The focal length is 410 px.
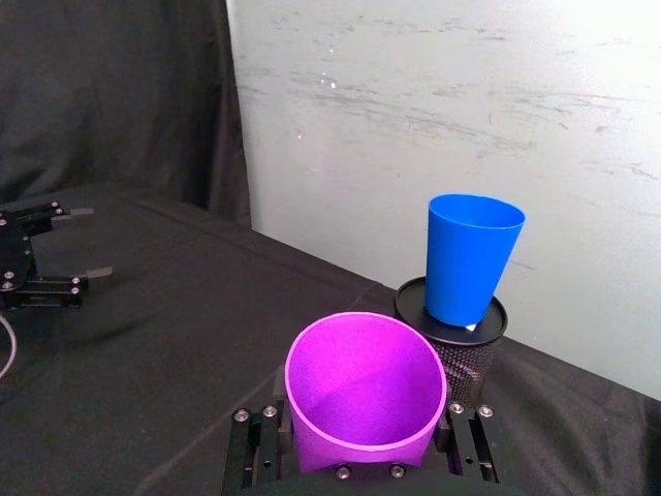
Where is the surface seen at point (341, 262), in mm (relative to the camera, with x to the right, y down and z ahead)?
(27, 32, 937)

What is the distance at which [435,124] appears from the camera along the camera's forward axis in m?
0.675

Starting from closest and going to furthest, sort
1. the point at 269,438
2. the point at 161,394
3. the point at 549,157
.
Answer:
1. the point at 269,438
2. the point at 161,394
3. the point at 549,157

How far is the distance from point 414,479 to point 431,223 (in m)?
0.191

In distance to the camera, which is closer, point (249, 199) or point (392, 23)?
point (392, 23)

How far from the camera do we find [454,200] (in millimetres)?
300

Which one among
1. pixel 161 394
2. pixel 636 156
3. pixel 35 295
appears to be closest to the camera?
pixel 35 295

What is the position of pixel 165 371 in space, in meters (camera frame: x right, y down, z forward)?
(-0.149, 0.112, 0.369)

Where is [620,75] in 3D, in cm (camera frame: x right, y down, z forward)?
(36.2, -21.5, 50.1)

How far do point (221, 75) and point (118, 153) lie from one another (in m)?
0.282

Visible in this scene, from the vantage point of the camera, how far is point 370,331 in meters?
0.164

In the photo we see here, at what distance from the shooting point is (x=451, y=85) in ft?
2.085

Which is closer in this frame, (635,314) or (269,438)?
(269,438)

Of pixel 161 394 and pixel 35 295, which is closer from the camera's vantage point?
pixel 35 295

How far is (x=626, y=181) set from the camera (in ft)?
1.756

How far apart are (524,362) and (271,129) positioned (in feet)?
2.394

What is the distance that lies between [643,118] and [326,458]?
589mm

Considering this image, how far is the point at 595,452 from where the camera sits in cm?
31.4

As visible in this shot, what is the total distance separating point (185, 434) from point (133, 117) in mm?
659

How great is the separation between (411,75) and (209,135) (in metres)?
0.483

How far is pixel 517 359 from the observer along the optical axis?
0.397 m

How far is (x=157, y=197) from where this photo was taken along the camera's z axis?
2.368 ft

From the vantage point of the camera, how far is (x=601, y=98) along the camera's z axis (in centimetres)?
52.1
